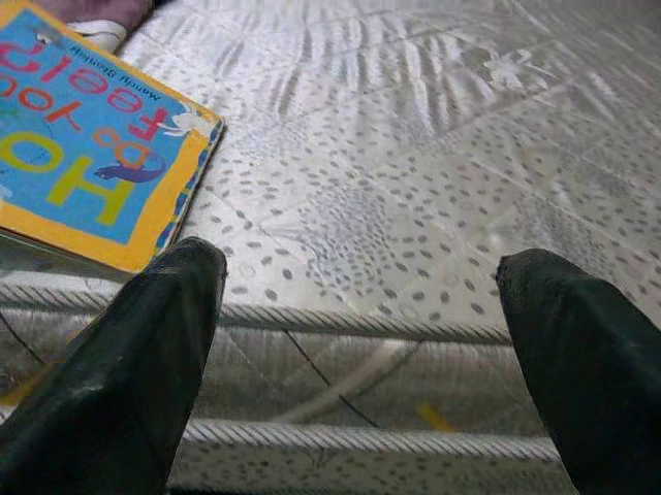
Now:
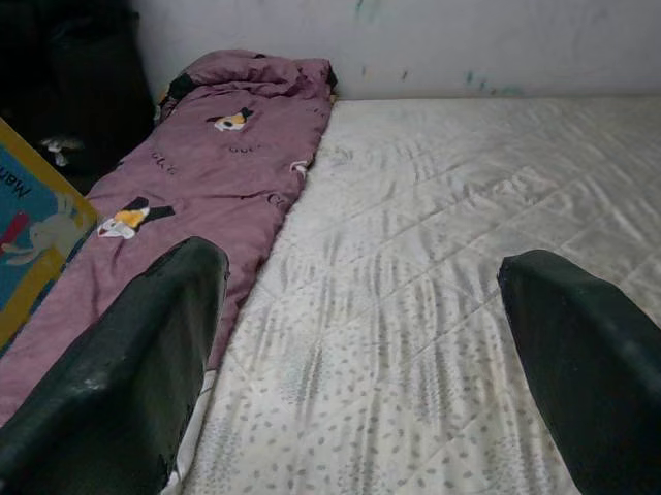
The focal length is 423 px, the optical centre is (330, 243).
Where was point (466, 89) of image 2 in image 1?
out of view
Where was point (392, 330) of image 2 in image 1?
[318, 40]
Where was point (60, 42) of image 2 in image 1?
out of view
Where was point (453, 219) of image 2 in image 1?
out of view
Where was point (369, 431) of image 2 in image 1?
[288, 83]
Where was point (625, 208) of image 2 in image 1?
[537, 15]
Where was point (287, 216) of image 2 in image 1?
out of view
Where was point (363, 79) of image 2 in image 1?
out of view
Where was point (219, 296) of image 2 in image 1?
on the gripper
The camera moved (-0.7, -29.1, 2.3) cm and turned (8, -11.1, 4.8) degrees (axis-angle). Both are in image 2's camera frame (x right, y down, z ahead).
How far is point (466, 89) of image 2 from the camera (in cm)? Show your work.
Same point in image 1: out of view, so can't triangulate
Depth ~ 121.8 cm
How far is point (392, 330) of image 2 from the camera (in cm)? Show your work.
Same point in image 1: (318, 40)
Lens distortion: small
Corrected for the turn = (318, 40) rotated by (-8, 11.1, -4.8) degrees = (385, 105)
Parallax in y = 105 - 330 = -225 px
Pixels from centre = 105 - 243 = -138 px
Depth = (focal length * move down - pixels from centre * move ahead) / parallax = (423 * (-29.1) - (-138) * 2.3) / (-225) = (-12309.3 - (-317.4)) / (-225) = -11991.9 / (-225) = 53.3 cm
